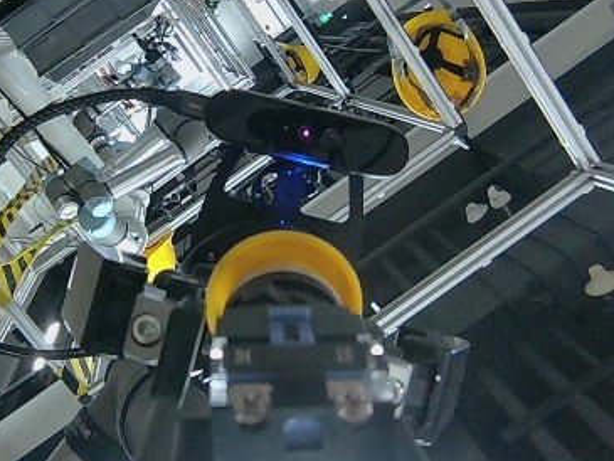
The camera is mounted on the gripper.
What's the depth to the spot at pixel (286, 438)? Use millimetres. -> 139
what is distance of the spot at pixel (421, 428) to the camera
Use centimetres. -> 23.5
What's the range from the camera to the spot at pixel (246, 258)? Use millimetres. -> 190
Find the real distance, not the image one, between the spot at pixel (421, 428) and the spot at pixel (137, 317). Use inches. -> 3.5
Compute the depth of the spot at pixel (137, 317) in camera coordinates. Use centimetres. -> 22.9
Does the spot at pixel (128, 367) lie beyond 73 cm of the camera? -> no
